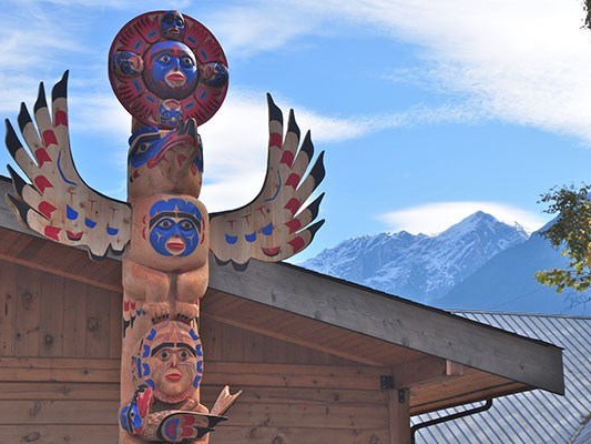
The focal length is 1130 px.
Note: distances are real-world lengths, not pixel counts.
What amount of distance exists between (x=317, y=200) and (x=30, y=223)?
2.02 metres

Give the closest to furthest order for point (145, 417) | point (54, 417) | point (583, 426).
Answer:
point (145, 417)
point (54, 417)
point (583, 426)

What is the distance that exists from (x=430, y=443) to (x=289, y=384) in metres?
9.62

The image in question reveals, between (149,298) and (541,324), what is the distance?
16602 mm

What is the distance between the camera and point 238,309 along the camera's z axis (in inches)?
378

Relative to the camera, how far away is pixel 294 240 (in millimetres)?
7750

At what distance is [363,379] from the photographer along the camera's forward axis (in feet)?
34.1

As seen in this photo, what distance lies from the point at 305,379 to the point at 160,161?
3.51 metres

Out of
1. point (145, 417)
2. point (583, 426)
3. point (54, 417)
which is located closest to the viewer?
point (145, 417)

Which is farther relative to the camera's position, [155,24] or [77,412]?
[77,412]

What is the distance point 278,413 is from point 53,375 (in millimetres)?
2022

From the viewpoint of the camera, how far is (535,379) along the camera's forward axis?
32.5ft

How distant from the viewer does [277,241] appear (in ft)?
25.3

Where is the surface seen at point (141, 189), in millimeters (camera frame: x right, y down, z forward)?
(-1012, -215, 7394)

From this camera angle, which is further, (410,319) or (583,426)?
(583,426)

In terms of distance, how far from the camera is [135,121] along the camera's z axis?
7.71 m

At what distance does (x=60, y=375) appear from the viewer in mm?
9351

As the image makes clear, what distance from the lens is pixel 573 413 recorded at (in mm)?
20418

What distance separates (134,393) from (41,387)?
2.56 m

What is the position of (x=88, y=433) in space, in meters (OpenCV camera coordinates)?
(-1.71, 1.75, 9.31)

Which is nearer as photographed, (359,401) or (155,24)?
(155,24)

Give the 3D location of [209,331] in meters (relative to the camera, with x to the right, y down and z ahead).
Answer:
(-0.76, 0.97, 9.95)

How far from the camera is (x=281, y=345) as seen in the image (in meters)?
10.1
